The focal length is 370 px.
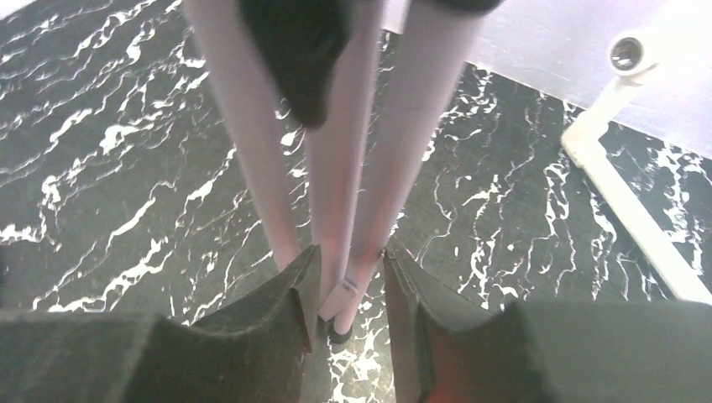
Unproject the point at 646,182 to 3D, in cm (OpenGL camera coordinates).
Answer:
(35.3, 2.8, -44.0)

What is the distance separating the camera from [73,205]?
0.351 meters

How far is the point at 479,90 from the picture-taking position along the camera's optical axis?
0.492m

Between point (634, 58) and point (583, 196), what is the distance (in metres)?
0.157

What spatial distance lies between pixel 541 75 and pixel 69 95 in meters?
0.590

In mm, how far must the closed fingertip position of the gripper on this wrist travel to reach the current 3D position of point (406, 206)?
246

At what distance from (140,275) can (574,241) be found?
43.3 cm

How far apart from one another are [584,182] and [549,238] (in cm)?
9.9

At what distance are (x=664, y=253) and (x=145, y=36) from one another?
66.1 cm

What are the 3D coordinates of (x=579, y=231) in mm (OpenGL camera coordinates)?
(243, -28, -394)

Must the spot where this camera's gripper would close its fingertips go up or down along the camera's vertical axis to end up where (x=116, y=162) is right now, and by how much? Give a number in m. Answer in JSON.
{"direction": "up", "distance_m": 0.064}

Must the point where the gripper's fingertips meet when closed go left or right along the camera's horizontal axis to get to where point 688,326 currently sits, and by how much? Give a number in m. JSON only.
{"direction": "right", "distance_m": 0.032}

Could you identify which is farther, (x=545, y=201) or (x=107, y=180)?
(x=545, y=201)

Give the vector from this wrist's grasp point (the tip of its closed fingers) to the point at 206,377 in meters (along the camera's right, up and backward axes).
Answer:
(-0.019, -0.005, 0.099)

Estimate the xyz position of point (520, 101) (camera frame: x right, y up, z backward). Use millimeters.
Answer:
(221, 141, -489)

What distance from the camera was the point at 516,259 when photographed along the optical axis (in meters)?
0.369

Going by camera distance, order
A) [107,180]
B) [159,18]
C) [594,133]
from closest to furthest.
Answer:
[107,180] < [594,133] < [159,18]

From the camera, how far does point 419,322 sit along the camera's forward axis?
82mm

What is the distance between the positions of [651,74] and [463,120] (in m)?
0.189

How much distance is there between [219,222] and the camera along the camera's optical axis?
35.8 centimetres

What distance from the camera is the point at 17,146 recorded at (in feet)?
1.240

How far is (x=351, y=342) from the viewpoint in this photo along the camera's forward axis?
0.314 meters

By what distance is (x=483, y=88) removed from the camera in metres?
0.495

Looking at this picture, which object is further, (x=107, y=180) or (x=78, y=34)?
(x=78, y=34)

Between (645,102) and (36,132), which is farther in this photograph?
(645,102)

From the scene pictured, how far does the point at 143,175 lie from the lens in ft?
1.230

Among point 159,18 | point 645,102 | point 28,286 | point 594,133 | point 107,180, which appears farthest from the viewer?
point 159,18
